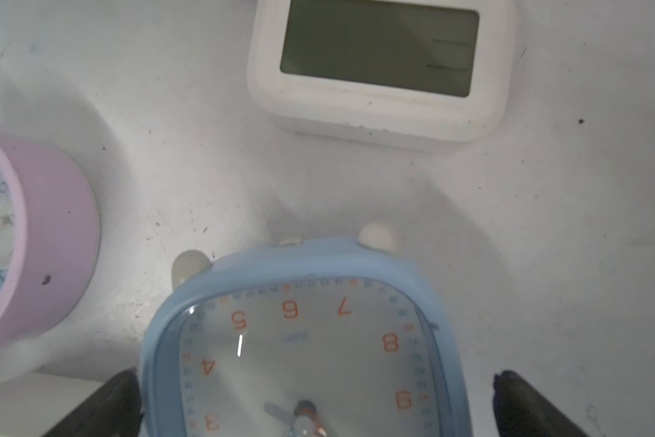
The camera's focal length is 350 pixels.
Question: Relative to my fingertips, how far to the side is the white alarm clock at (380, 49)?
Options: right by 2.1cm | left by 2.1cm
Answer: right by 2.1cm

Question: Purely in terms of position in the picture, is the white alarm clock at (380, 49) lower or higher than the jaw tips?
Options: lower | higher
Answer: higher

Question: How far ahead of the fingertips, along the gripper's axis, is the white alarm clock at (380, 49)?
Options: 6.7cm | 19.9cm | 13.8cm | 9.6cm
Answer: 6.7cm

